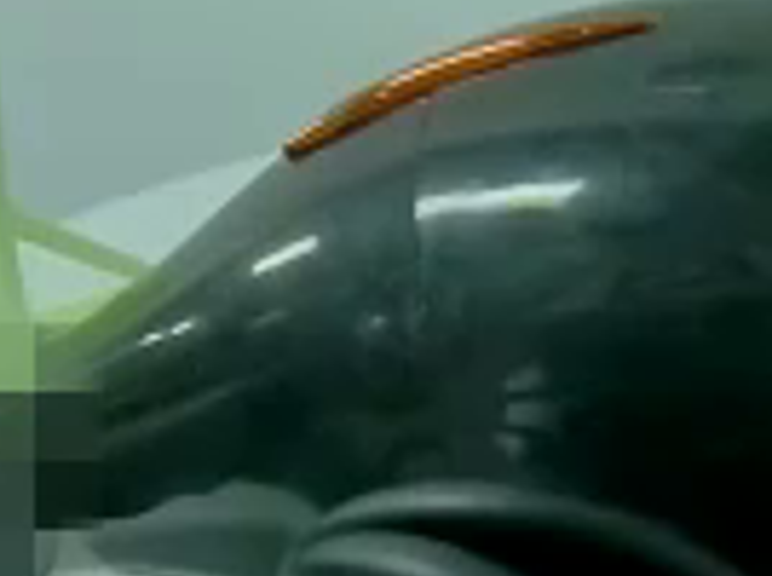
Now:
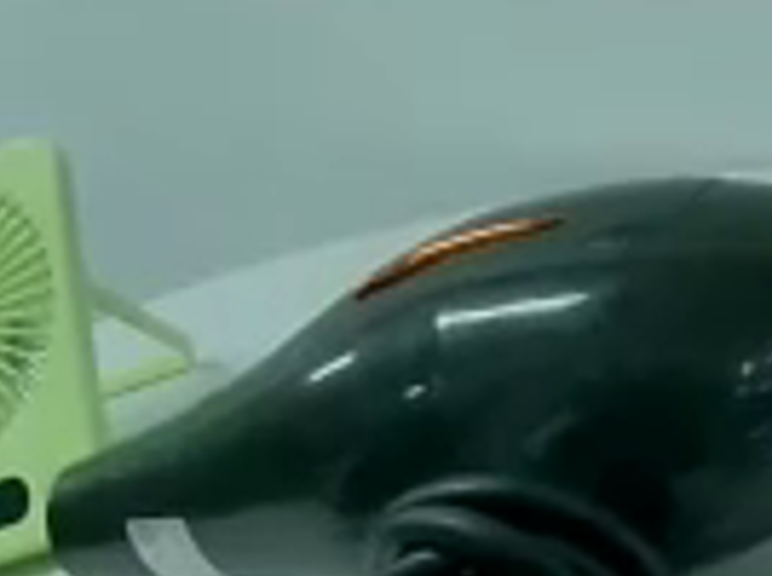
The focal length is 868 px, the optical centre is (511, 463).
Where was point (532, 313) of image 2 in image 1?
moved
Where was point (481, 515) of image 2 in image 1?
moved
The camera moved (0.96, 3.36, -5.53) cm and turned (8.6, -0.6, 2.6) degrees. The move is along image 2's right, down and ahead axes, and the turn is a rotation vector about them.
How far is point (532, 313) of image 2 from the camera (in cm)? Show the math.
Match in image 1: it moved, so can't triangulate
Estimated depth ≈ 15.1 cm
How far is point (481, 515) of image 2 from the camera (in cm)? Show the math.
Match in image 1: it moved, so can't triangulate
Estimated depth ≈ 12.7 cm
